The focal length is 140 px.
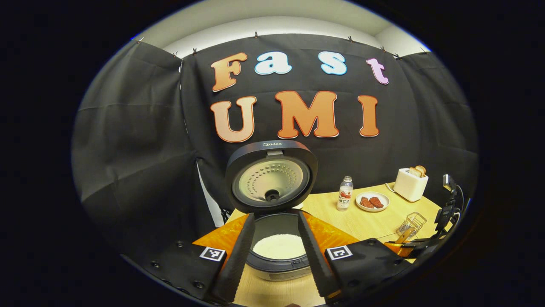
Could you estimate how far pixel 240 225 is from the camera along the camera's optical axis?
0.116m

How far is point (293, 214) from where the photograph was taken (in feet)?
1.342

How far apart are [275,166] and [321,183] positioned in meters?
0.576

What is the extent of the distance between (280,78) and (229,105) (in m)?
0.388

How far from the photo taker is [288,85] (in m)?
0.708

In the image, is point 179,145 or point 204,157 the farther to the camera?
point 204,157

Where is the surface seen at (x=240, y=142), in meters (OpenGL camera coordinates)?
(-0.213, 0.097, -0.889)

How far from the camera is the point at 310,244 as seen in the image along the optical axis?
0.083 meters

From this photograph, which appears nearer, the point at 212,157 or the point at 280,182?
the point at 280,182

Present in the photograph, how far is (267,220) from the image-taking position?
1.346ft

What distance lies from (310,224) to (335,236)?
32 mm

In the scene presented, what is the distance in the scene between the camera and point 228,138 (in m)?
0.891

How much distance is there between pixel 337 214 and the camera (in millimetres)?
531

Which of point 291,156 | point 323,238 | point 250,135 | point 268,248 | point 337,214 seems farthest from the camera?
point 250,135

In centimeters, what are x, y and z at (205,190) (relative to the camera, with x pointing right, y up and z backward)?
(-59.8, -35.7, -107.0)

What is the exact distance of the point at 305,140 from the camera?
76.4 cm

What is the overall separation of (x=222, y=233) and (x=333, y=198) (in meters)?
0.747

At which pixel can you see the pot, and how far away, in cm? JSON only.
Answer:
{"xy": [279, 246], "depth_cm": 37.2}
